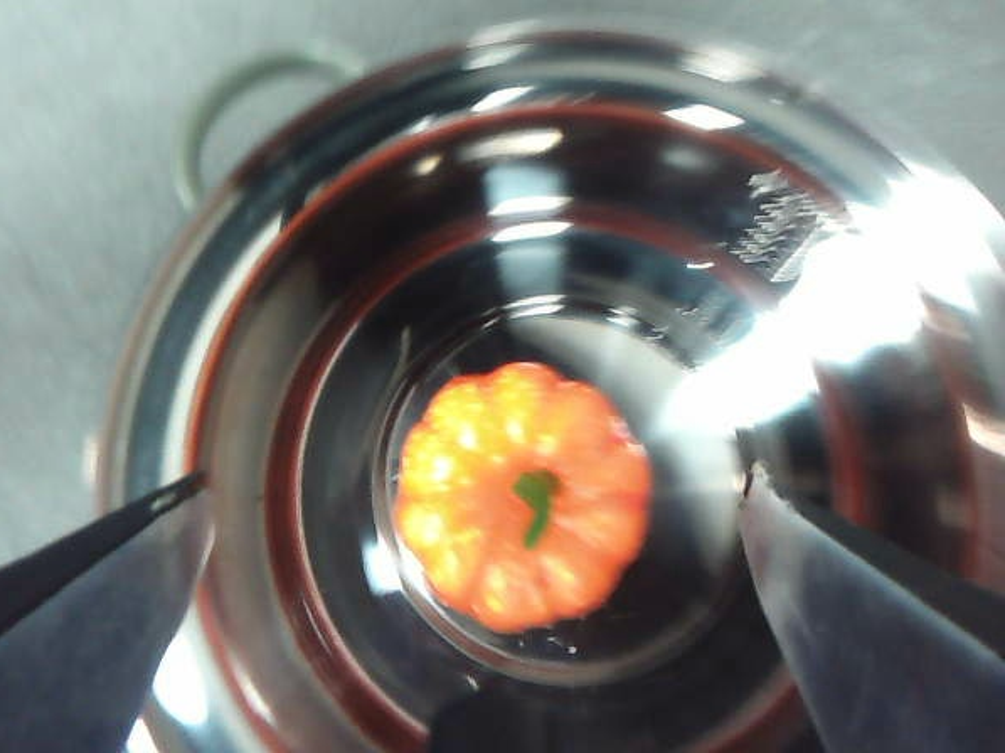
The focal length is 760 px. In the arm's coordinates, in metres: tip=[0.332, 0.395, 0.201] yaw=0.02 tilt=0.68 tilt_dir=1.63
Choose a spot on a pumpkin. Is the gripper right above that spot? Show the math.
Pumpkin: pixel (526, 496)
Where the gripper would land: (484, 525)
Offset right in the picture ~ 0.011 m
Offset up in the picture ~ 0.008 m
Picture right, in the arm's axes = (cos(yaw), sin(yaw)) = (cos(0.02), sin(0.02)) = (1.000, 0.020)
Picture up, in the arm's axes = (-sin(yaw), cos(yaw)) = (-0.020, 1.000)
Move = offset right * picture right + offset up * picture up = 0.011 * (1.000, 0.020) + 0.008 * (-0.020, 1.000) = (0.011, 0.008) m
Target = tip + move = (0.332, 0.395) + (0.011, 0.008) = (0.343, 0.403) m
Length of the move = sqrt(0.011**2 + 0.008**2) = 0.014 m
Lined up (within 0.02 m)? 0.014 < 0.02, so yes
